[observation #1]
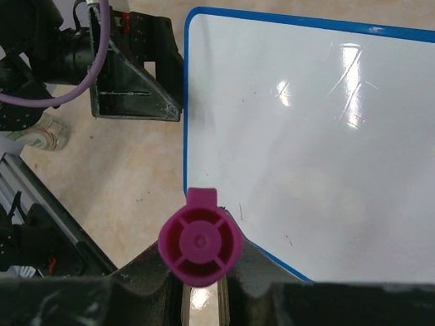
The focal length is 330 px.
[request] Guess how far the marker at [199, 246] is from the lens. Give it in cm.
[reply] 7.3 centimetres or so.
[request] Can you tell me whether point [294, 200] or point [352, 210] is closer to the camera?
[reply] Should be point [352, 210].
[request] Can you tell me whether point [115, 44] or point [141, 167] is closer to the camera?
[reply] I'd say point [115, 44].
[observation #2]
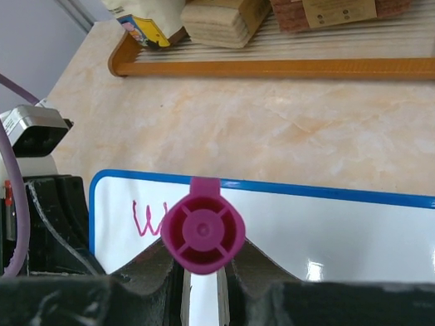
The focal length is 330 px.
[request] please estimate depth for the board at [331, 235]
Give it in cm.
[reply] Around 17.2 centimetres.
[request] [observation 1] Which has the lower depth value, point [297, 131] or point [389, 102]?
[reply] Point [389, 102] sits closer.
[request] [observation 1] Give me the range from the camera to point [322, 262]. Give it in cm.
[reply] Depth: 26.9 centimetres.
